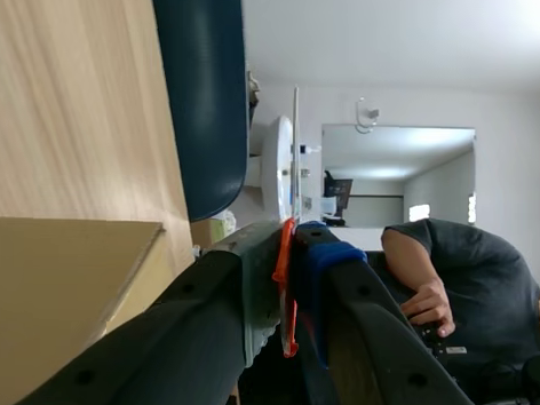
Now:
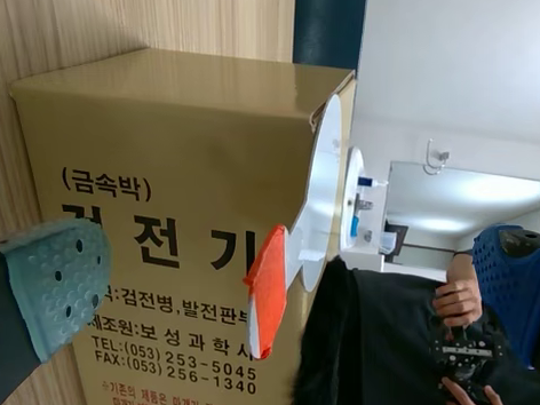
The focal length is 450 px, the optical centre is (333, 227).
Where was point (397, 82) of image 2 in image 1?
[316, 45]
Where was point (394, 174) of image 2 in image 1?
[328, 135]
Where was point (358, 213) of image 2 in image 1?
[296, 180]
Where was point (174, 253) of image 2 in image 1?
out of view
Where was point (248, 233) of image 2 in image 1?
out of view
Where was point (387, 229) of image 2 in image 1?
[327, 192]
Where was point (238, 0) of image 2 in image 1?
[65, 86]
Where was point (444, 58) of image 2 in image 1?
[359, 18]
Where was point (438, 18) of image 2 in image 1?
out of view
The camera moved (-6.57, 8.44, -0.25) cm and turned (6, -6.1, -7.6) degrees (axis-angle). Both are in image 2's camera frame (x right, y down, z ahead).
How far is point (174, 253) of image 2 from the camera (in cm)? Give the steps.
In image 1: out of view, so can't triangulate
Estimated depth ≈ 15.8 cm
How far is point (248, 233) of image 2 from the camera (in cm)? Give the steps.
In image 1: out of view, so can't triangulate
Estimated depth ≈ 14.9 cm
